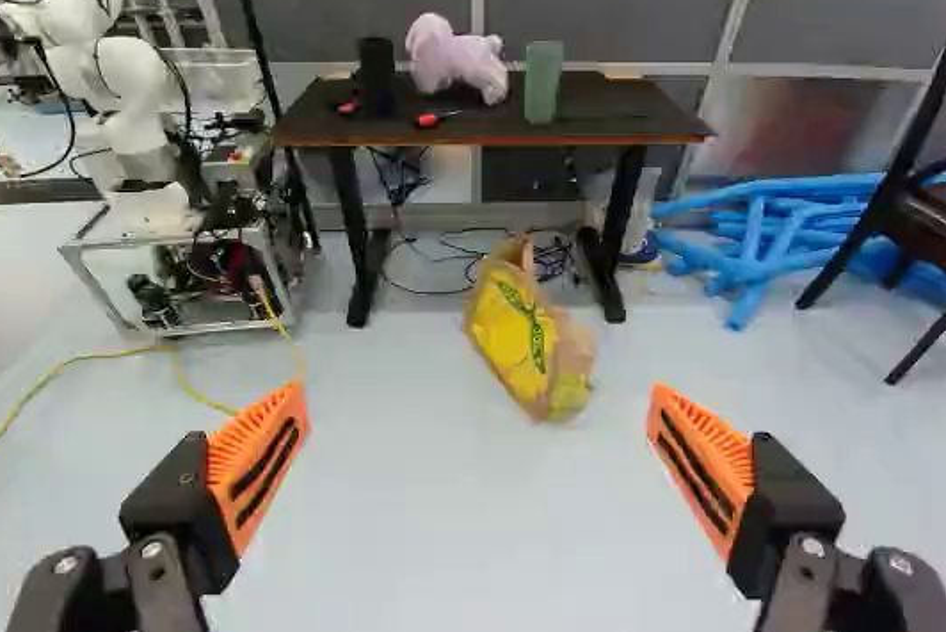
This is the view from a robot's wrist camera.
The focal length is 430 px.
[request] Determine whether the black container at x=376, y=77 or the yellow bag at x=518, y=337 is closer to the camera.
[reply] The black container.
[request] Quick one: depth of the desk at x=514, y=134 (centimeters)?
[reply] 101.7 centimeters.
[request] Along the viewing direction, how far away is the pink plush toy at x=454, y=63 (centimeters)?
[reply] 112.3 centimeters.
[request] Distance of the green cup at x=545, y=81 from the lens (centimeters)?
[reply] 99.4 centimeters.
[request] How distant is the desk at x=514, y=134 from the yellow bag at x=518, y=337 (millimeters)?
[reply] 528 millimeters.
